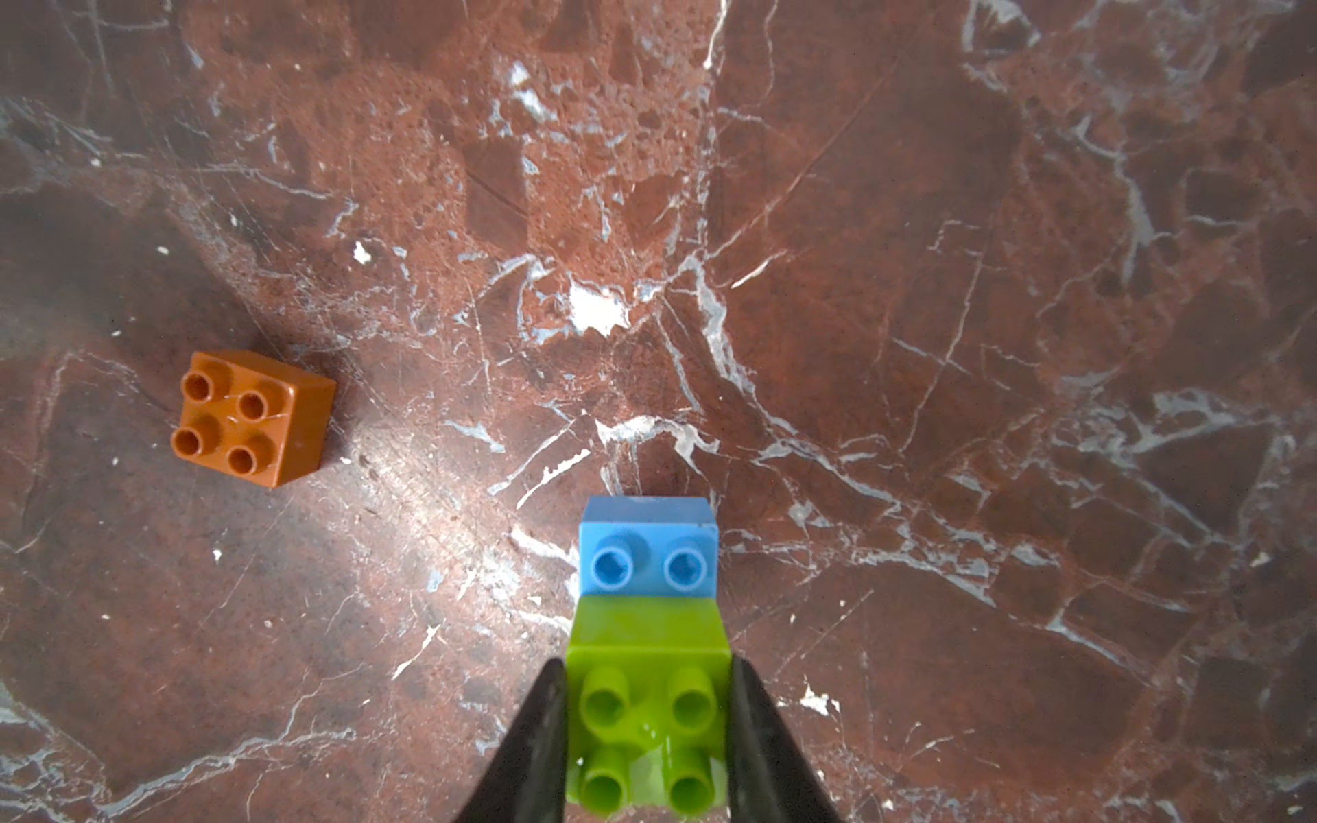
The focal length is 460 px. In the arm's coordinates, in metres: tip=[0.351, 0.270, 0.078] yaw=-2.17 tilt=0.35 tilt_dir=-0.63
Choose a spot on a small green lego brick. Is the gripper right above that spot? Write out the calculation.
Small green lego brick: at (647, 649)
Spot straight below the gripper: (646, 679)
Error right in the image ≈ 0.000 m
Error up in the image ≈ 0.010 m
Image right, in the arm's axes = (cos(yaw), sin(yaw)) = (cos(-2.17), sin(-2.17)) = (-0.564, -0.826)
Image up, in the arm's axes = (-sin(yaw), cos(yaw)) = (0.826, -0.564)
Move = error right × image right + error up × image up = 0.000 × (-0.564, -0.826) + 0.010 × (0.826, -0.564) = (0.008, -0.006) m
Target = tip + move = (0.351, 0.270) + (0.008, -0.006) = (0.359, 0.264) m
Distance to move = √(0.008² + (-0.006)²) = 0.010 m
Lined up (within 0.02 m)? 0.010 < 0.02, so yes
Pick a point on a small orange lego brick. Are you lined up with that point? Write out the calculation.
Small orange lego brick: at (254, 424)
Spot straight below the gripper: (646, 679)
Error right in the image ≈ -0.118 m
Error up in the image ≈ 0.042 m
Image right, in the arm's axes = (cos(yaw), sin(yaw)) = (cos(-2.17), sin(-2.17)) = (-0.564, -0.826)
Image up, in the arm's axes = (-sin(yaw), cos(yaw)) = (0.826, -0.564)
Move = error right × image right + error up × image up = -0.118 × (-0.564, -0.826) + 0.042 × (0.826, -0.564) = (0.101, 0.074) m
Target = tip + move = (0.351, 0.270) + (0.101, 0.074) = (0.452, 0.344) m
Distance to move = √(0.101² + 0.074²) = 0.125 m
Lined up (within 0.02 m)? 0.125 ≥ 0.02, so no
